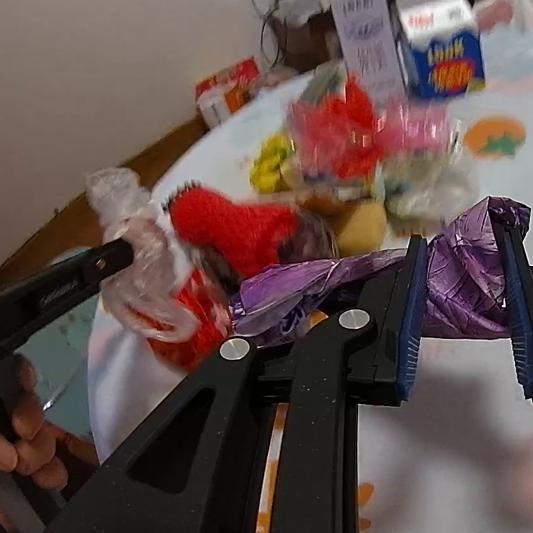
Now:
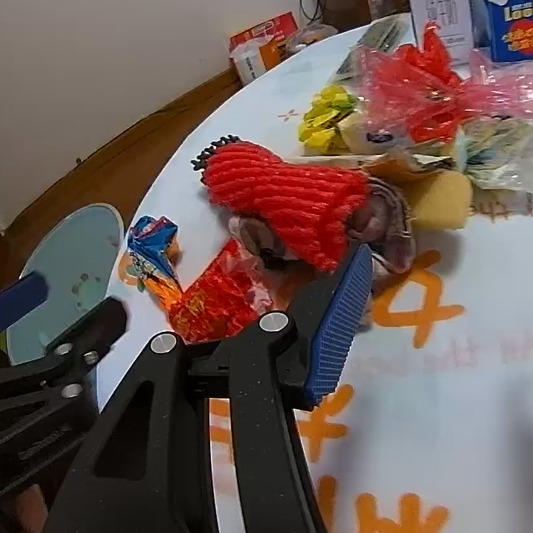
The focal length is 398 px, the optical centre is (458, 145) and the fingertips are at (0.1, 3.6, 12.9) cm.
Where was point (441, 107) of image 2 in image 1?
[360, 148]
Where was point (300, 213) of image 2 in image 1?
[242, 243]
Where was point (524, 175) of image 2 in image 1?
[436, 203]
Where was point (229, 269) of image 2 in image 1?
[195, 294]
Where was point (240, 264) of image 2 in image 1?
[203, 289]
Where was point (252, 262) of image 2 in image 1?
[213, 288]
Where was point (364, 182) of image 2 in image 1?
[293, 215]
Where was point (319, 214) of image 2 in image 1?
[257, 243]
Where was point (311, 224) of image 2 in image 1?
[251, 251]
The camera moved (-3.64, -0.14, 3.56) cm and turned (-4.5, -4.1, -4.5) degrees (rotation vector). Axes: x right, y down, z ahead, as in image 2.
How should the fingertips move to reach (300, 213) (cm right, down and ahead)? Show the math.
In image 1: (242, 243)
Lens distortion: too large to triangulate
Depth by eye ≈ 16.5 cm
Right of the camera ≈ -7.0 cm
Down from the camera ≈ 3.0 cm
From the fingertips = (right, down, depth) - fingertips = (-7.0, 3.0, 16.5) - (0.1, 3.6, 12.9) = (-7.1, -0.6, 3.6) cm
Between the fingers? no
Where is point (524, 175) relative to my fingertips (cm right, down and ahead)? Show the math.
In image 1: (436, 203)
Lens distortion: small
With the camera's turn undone = (436, 203) rotated by (4.5, 4.1, 4.5) degrees = (461, 171)
Parallax in x = 461 - 524 = -63 px
Pixels from centre = 461 - 458 = 3 px
Depth = (focal length × move right - pixels from centre × move ahead) / parallax = (398 × (-3.64) - 3 × 3.56) / (-63) = (-1448.72 - 10.68) / (-63) = -1459.4 / (-63) = 23.2 cm
Right of the camera = (x - centre x) × depth / focal length = (524 - 458) × 23.2 / 398 = 3.8 cm
Down from the camera = (y - centre y) × depth / focal length = (175 - 145) × 23.2 / 398 = 1.7 cm
From the fingertips = (right, down, depth) - fingertips = (3.8, 1.7, 23.2) - (0.1, 3.6, 12.9) = (3.7, -1.9, 10.3) cm
Between the fingers? no
